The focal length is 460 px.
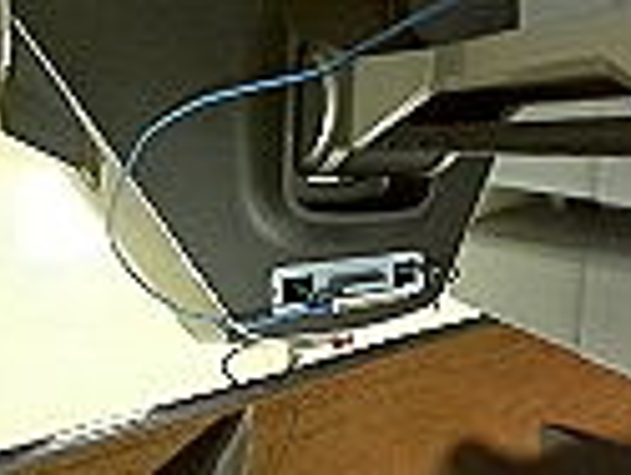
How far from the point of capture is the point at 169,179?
419mm

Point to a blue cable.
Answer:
(133, 159)

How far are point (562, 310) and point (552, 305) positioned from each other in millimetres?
23

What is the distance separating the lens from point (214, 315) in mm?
473

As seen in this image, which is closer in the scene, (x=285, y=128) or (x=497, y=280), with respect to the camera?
(x=285, y=128)

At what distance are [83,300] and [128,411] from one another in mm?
219

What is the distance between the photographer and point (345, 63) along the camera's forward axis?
15.67 inches

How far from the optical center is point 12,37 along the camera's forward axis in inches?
14.43

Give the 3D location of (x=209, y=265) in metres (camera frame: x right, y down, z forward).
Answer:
(-0.103, 0.027, 0.446)

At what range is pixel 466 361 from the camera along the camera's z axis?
1.306m

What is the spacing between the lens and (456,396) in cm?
127.3

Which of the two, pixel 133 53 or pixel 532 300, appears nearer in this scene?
pixel 133 53

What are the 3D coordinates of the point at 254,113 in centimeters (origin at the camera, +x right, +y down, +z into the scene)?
(-5.9, -12.0, 44.4)

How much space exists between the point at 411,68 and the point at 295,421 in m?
0.844

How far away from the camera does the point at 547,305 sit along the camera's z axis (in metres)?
0.980

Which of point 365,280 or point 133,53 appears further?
point 365,280

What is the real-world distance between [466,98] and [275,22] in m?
0.196

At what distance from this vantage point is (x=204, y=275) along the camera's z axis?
1.456ft
